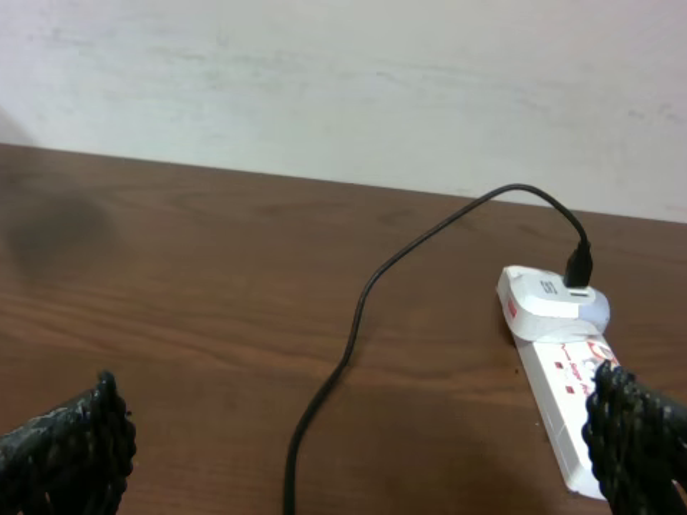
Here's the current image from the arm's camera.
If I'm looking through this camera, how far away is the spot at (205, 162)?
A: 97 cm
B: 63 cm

B

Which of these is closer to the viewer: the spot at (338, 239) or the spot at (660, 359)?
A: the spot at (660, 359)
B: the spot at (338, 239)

A

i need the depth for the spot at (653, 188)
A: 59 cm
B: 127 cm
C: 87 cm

A

